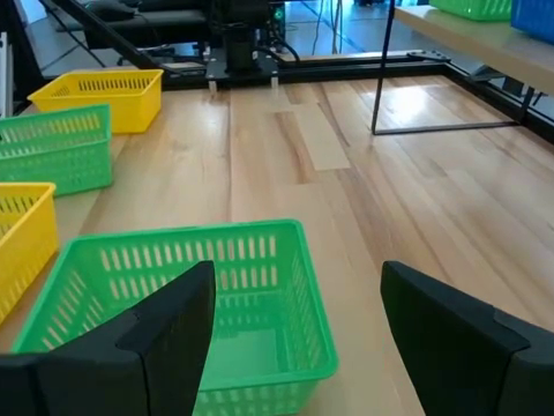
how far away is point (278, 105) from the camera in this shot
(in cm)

57.5

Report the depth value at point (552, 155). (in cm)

43.9

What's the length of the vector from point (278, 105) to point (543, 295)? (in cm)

41.9

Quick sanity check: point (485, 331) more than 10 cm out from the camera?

no

